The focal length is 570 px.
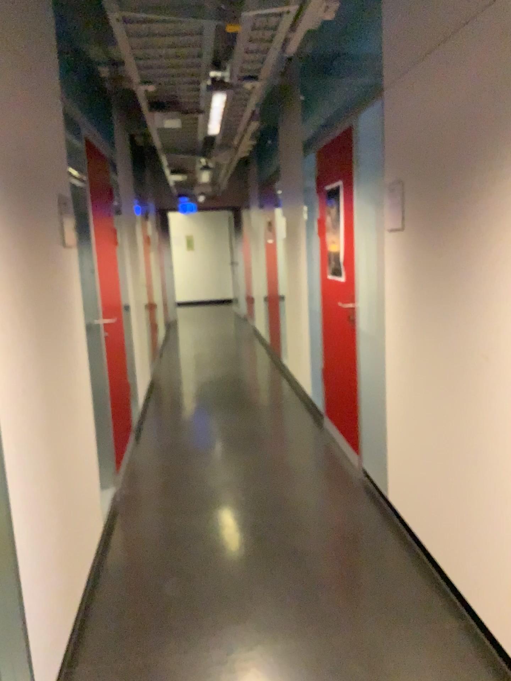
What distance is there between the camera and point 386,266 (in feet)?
9.33

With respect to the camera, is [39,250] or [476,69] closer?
[476,69]

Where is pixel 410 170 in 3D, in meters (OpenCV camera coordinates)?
(0.67, -0.71, 2.49)

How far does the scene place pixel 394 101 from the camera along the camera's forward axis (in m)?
2.61

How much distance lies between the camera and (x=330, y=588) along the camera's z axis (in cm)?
244

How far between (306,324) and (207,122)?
72.0 inches

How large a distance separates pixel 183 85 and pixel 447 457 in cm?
219

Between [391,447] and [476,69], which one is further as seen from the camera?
[391,447]

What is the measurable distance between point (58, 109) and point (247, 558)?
2180 millimetres

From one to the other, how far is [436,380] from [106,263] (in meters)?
2.17

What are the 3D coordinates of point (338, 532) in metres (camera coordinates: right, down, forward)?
(0.42, 1.01, 2.91)

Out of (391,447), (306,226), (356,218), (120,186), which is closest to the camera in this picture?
(391,447)

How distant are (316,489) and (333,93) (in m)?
2.82

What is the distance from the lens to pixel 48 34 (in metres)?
2.42

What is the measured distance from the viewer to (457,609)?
2.27m

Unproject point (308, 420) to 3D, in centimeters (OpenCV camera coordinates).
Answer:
(46, 73, 481)

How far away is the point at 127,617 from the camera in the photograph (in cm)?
231

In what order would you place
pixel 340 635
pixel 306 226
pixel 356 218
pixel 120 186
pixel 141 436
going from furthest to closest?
pixel 306 226 > pixel 141 436 > pixel 120 186 > pixel 356 218 > pixel 340 635

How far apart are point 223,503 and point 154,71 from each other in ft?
7.57

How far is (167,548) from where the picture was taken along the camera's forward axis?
2842mm

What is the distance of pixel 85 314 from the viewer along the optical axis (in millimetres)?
2791

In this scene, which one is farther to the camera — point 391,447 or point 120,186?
point 120,186

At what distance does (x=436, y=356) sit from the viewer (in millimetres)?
2316
